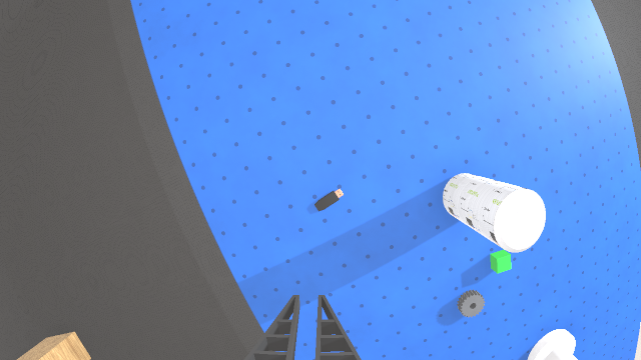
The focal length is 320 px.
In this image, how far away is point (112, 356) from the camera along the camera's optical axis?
4.200ft

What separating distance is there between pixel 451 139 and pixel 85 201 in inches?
58.46

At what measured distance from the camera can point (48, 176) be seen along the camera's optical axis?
3.854 feet

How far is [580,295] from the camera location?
14.08 inches

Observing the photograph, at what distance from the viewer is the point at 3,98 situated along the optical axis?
1.141 m

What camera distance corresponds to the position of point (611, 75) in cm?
31.7

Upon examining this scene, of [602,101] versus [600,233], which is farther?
[600,233]

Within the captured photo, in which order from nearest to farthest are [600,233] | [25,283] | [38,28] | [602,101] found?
[602,101], [600,233], [38,28], [25,283]

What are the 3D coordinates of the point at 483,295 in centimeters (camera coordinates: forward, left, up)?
(36.2, -21.3, -15.2)

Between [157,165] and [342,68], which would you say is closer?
[342,68]

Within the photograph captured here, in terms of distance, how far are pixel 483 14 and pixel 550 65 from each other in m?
0.114

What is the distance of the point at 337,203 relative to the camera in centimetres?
35.5

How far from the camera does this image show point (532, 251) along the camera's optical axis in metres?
0.353

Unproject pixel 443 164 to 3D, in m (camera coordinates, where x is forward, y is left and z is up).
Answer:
(0.345, -0.140, 0.018)

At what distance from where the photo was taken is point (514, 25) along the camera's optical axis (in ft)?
1.049

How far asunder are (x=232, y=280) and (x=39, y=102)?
1.332 m

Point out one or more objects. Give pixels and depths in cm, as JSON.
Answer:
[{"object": "can", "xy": [496, 210], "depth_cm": 22.0}, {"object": "cube", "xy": [500, 261], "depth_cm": 33.5}, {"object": "plug", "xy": [329, 200], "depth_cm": 35.0}, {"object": "gear", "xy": [471, 303], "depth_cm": 34.9}]

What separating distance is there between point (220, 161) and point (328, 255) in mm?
165
